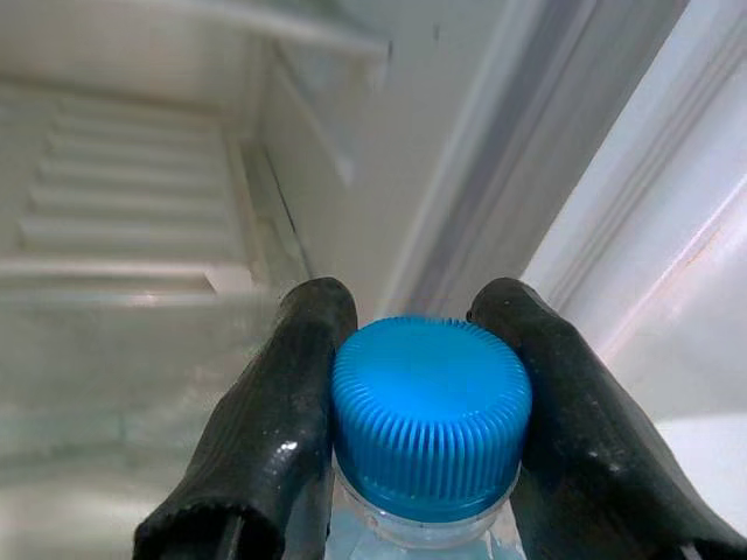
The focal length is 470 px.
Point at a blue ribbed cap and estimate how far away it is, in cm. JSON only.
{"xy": [431, 413], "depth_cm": 6.3}
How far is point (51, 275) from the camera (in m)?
0.255
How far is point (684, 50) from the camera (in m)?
0.119
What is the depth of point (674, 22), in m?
0.118
